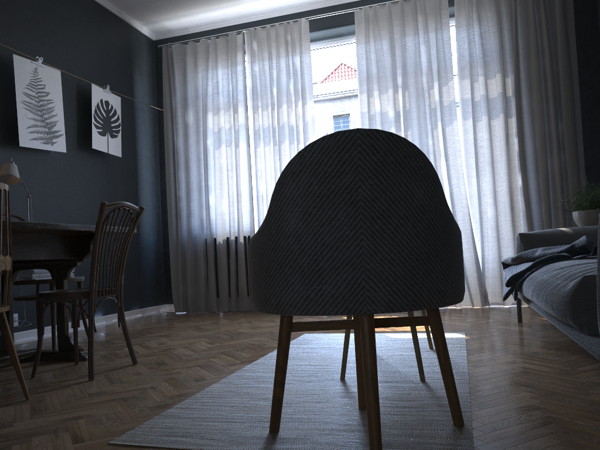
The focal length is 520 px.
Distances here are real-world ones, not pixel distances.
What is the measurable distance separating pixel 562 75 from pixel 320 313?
3927 mm

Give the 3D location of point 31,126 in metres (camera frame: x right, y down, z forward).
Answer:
(-1.97, -0.79, 3.82)

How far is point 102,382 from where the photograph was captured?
2296 mm

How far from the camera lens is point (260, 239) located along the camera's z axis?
57.1 inches

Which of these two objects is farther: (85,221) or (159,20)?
(159,20)

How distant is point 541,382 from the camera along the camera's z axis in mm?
1901

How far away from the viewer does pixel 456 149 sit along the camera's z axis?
4.52 meters

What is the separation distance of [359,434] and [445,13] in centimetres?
418

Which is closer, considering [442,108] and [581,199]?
[581,199]

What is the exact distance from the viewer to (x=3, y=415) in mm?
1843

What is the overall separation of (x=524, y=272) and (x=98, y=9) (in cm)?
432

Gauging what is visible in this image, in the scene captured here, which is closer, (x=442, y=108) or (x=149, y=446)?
(x=149, y=446)

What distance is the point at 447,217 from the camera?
1390mm

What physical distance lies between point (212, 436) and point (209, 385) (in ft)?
2.13

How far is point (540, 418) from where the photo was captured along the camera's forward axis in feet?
4.98

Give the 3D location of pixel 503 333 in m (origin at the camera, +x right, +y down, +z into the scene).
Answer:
(1.19, 0.58, 3.03)

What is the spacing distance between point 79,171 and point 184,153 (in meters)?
1.17

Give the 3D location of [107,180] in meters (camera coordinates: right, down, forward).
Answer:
(-1.76, -0.48, 4.76)

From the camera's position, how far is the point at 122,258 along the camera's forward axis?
2617 mm

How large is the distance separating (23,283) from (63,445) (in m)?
2.09

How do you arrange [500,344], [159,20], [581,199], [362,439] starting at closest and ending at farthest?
1. [362,439]
2. [500,344]
3. [581,199]
4. [159,20]

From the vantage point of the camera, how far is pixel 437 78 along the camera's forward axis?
15.0 ft

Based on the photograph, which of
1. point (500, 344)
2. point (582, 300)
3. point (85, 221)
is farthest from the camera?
point (85, 221)
